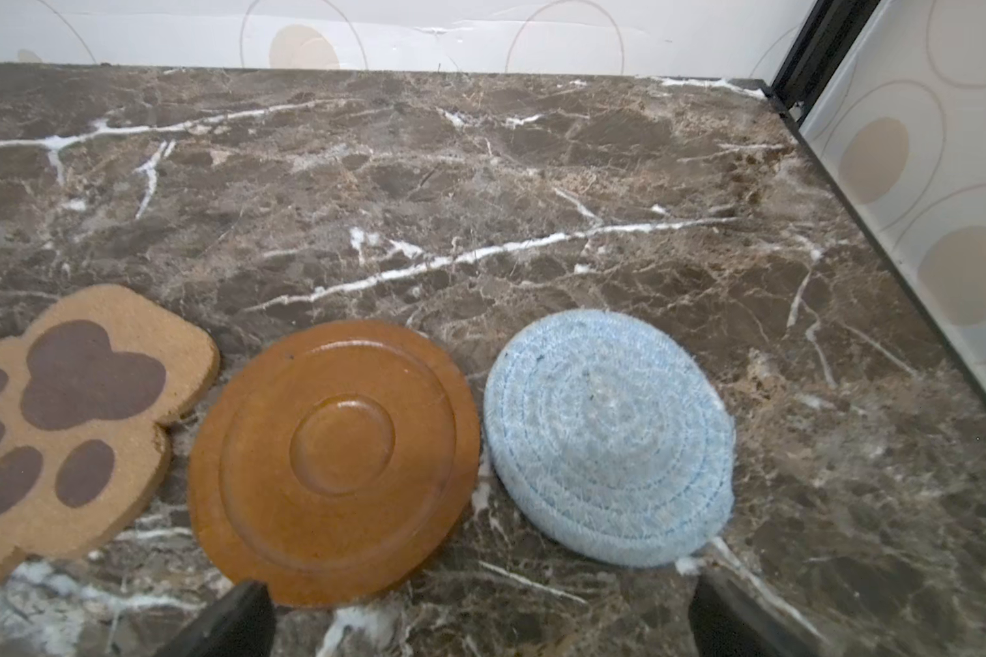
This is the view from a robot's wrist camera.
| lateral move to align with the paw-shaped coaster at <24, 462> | Left by 6.7 inches. |
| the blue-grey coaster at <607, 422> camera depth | 7.3 inches. |
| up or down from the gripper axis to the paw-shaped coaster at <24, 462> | Down. |
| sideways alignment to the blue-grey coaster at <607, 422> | Right by 2.1 inches. |
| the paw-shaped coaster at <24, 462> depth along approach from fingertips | 2.8 inches. |
